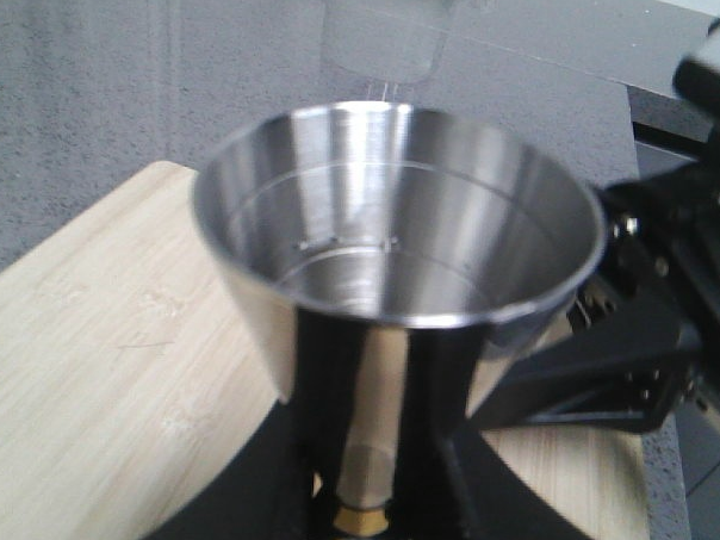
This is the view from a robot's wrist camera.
### I want to know how far the point at (714, 75) is from the camera.
Approximately 17.1 cm

### I want to know how far the point at (371, 389) is from the camera.
Approximately 6.4 cm

### I want to know how far the point at (56, 81) is from the camera.
Approximately 41.8 cm

### I want to know how far the point at (256, 507) is from the camera.
Approximately 6.9 cm

### I want to know how far the point at (411, 182) is from the camera.
Approximately 10.4 cm

